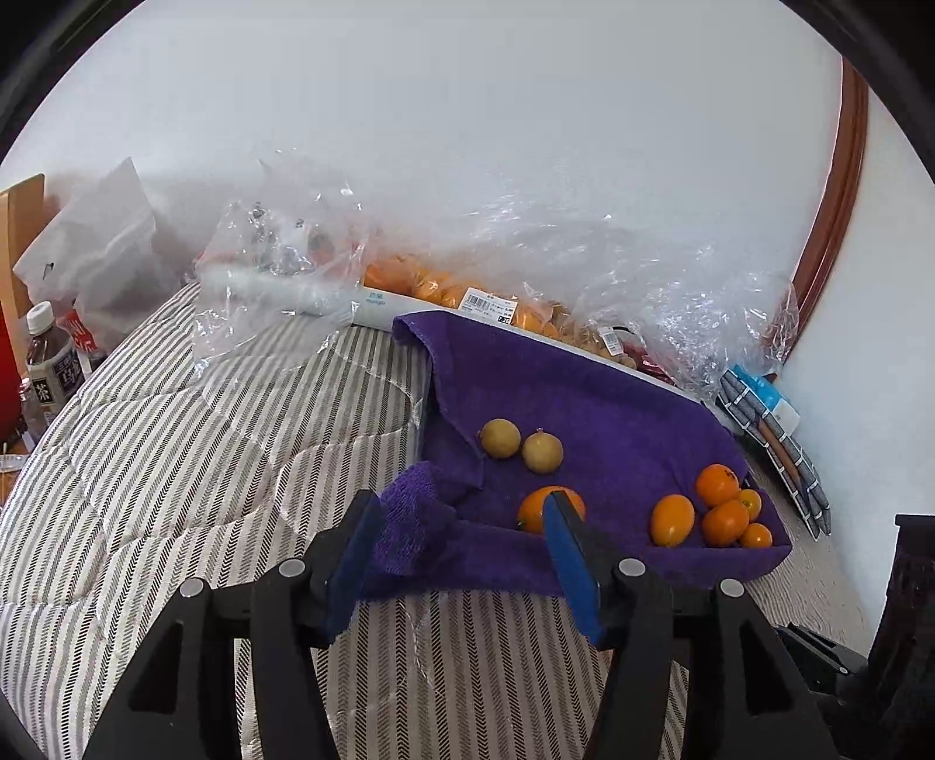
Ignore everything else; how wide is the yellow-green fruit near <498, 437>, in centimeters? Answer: Just about 2.6 cm.
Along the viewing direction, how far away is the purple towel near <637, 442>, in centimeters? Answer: I'd estimate 29.6 cm.
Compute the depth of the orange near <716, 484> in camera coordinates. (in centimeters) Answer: About 24.1 cm.
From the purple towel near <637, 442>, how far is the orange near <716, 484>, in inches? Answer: Estimated: 3.3 in.
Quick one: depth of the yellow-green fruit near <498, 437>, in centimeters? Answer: The depth is 21.8 cm.
